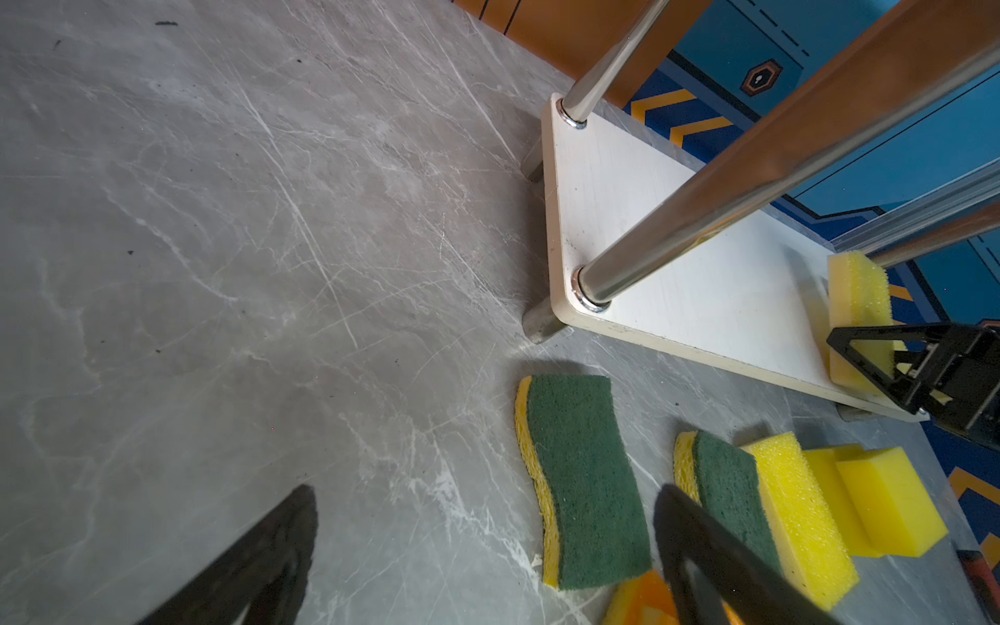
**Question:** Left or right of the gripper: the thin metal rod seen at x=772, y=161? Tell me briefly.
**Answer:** Right.

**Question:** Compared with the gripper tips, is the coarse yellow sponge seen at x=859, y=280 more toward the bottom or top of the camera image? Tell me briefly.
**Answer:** The coarse yellow sponge seen at x=859, y=280 is nearer the top of the camera image than the gripper tips.

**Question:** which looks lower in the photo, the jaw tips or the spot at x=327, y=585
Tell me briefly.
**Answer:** The spot at x=327, y=585 is lower in the photo.

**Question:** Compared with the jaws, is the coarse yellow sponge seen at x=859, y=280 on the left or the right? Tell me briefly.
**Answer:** Right, I think.

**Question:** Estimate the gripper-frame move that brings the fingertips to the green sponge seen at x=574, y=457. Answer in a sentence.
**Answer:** Measured from the fingertips in the gripper frame, the green sponge seen at x=574, y=457 lies 55 mm to the right, 86 mm down and 92 mm forward.

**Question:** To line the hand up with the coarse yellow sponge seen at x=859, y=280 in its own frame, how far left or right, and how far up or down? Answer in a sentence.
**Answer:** It's 358 mm to the right and 42 mm down in the gripper's frame.

